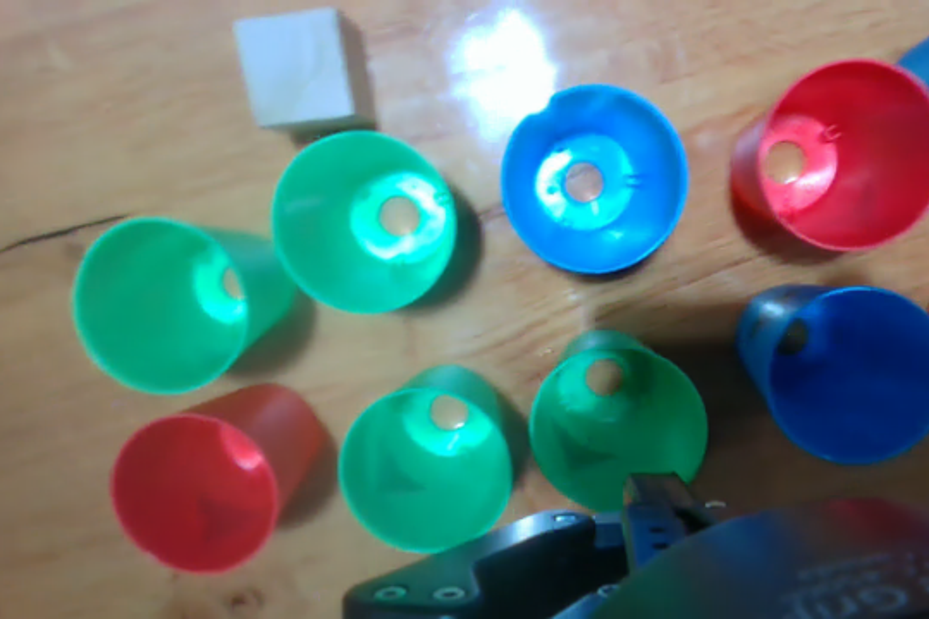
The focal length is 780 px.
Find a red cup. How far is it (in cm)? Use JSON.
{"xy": [212, 466], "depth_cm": 41.9}
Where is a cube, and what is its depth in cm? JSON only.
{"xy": [300, 49], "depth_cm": 35.5}
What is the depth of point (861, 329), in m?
0.389
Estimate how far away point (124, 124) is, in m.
0.415
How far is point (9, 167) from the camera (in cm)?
42.1
